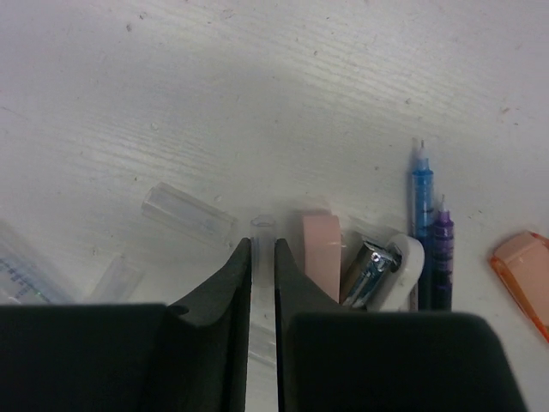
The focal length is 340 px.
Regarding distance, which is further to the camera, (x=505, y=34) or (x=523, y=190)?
(x=523, y=190)

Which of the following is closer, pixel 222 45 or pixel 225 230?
pixel 222 45

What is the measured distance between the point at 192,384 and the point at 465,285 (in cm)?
16.3

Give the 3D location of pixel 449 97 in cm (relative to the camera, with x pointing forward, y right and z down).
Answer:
(14.3, 7.3, -4.8)

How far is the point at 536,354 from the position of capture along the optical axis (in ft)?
0.61

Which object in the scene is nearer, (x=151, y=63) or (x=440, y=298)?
(x=151, y=63)

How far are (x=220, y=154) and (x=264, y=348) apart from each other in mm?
107

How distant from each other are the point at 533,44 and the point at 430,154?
5.9 cm

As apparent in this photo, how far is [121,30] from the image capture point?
134 mm

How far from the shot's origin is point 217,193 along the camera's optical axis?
0.16m

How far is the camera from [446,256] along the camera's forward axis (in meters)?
0.16

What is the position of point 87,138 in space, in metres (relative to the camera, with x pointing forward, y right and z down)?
(0.147, -0.085, -0.031)

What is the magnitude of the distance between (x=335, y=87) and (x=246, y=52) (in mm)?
40

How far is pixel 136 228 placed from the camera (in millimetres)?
160

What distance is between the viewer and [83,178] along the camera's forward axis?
15.3 centimetres

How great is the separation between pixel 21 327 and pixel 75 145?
13.3 centimetres

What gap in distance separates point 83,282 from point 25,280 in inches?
0.97

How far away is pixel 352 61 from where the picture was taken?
0.14 metres

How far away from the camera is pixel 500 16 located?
13.4 cm

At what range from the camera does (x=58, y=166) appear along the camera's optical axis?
0.15 m

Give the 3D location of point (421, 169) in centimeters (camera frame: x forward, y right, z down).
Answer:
(15.0, 6.4, -1.8)
